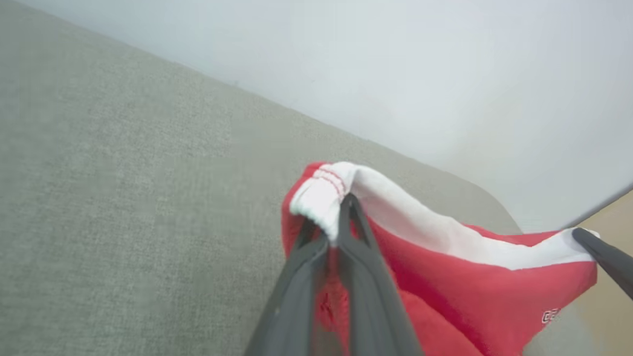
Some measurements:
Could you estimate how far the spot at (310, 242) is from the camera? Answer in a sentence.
The spot at (310, 242) sits about 0.086 meters away.

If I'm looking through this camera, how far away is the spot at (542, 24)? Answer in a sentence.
The spot at (542, 24) sits about 0.563 meters away.

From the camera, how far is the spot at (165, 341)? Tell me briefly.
Approximately 0.150 meters.

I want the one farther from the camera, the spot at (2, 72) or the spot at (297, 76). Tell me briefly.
Farther: the spot at (297, 76)

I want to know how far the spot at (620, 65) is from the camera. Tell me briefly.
Somewhere near 0.647 meters.

